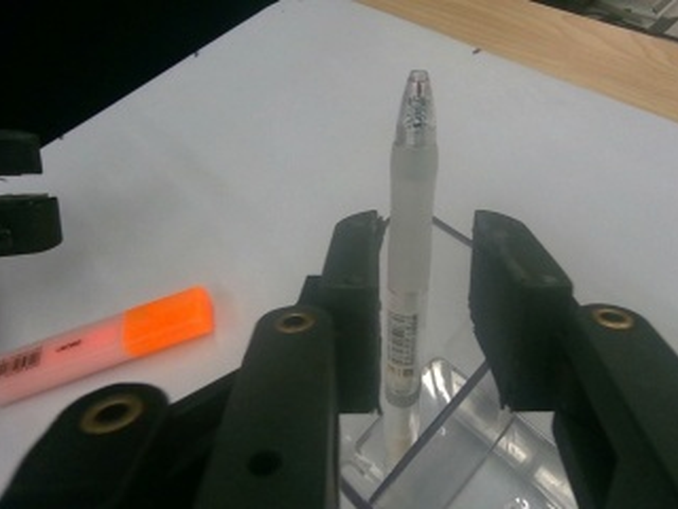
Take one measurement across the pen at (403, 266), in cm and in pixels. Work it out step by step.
Physical span ~ 1.1 cm
Opposite edges: (389, 266), (430, 267)
Span in pixels = sqrt((430 - 389)**2 + (267 - 266)**2) = 41 px
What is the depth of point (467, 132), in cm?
28.6
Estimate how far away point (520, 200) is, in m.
0.250
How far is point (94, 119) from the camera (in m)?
0.357
